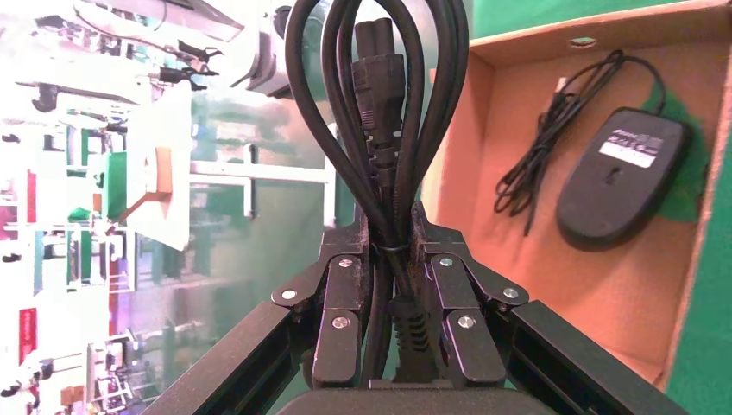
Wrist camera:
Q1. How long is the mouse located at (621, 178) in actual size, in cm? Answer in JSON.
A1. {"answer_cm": 10.6}

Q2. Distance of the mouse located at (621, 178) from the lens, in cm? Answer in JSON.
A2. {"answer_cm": 26.2}

